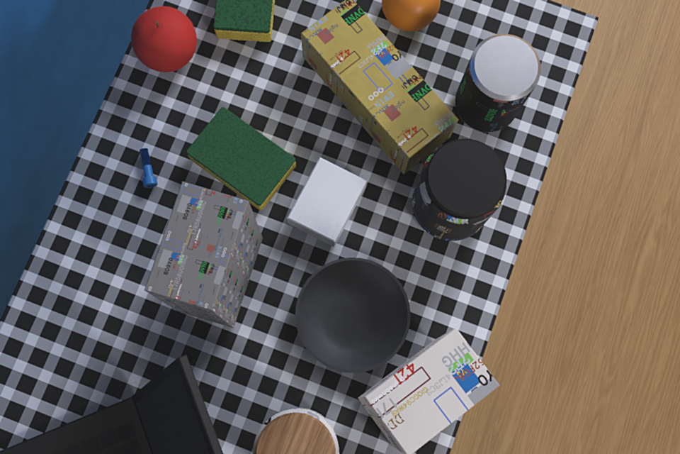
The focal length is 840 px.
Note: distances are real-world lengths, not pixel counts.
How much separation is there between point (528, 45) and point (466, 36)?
132 millimetres

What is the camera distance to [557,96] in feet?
3.20

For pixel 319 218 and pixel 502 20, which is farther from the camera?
pixel 502 20

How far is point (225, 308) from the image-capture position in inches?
32.15

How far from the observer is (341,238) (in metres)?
0.94

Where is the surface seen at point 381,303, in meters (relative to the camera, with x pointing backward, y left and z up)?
(-0.917, -0.045, -0.084)

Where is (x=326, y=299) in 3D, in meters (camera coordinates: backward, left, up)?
(-0.917, 0.015, -0.080)

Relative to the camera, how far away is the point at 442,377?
2.427 feet

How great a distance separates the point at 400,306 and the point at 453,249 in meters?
0.09

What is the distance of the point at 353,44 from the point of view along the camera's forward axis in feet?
3.00

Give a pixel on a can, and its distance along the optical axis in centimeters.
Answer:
(497, 82), 86.0 centimeters

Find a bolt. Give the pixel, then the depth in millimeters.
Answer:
(147, 169), 936 millimeters

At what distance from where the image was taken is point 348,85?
0.91 metres

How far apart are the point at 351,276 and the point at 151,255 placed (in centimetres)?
22.3

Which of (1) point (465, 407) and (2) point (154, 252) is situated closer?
(1) point (465, 407)

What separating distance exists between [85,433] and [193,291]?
24.7cm

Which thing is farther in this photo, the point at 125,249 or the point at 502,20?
the point at 502,20

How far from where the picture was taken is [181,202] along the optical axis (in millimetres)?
762

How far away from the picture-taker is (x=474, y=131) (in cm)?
96.5
